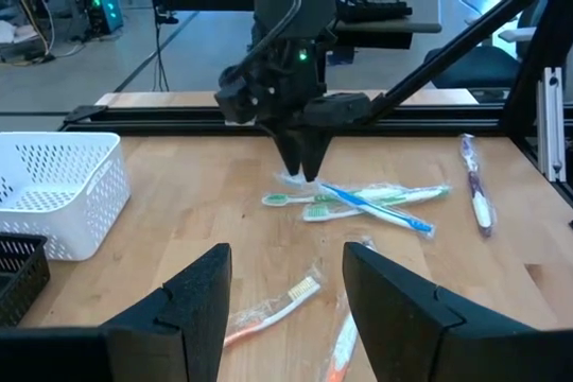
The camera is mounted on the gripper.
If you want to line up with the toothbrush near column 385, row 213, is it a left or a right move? right
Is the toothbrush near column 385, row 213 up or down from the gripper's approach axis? down
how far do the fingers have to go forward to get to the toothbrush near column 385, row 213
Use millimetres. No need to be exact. 274 millimeters
